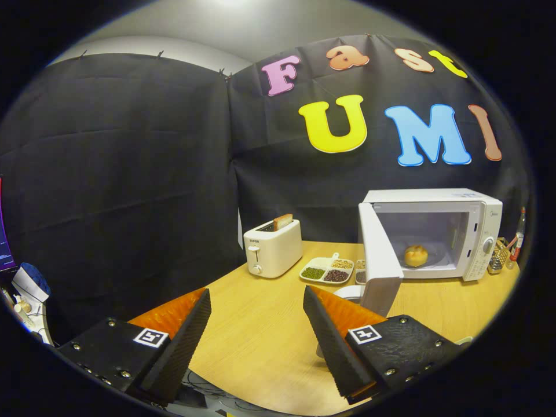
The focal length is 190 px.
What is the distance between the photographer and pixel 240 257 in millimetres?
1020

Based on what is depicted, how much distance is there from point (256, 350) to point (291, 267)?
373 millimetres

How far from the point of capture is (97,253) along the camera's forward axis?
16.41 inches

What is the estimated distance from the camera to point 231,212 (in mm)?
983

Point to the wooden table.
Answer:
(263, 336)

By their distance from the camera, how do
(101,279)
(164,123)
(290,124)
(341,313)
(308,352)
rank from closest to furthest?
(341,313)
(308,352)
(101,279)
(164,123)
(290,124)

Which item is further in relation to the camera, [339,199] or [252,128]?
[252,128]

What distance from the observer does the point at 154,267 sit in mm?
611

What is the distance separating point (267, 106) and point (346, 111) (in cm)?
43.1

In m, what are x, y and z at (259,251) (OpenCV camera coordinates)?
(-0.051, 0.140, 0.529)

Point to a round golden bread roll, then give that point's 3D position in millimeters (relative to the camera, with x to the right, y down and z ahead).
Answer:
(416, 255), at (366, 133, 383)

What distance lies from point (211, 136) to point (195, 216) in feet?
1.58

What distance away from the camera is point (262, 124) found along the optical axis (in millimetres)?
926

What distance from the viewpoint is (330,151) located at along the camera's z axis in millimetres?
796

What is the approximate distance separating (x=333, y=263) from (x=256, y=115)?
0.91 m

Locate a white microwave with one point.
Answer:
[465,231]

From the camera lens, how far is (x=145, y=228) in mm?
597

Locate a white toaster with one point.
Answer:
(273,248)

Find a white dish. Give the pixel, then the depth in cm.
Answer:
(326, 270), 54.9 cm

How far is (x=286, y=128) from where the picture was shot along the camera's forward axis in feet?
2.87

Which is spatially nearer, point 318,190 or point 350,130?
point 350,130

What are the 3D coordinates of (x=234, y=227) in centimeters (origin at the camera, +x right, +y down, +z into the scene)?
(-23.3, 11.7, 100.3)
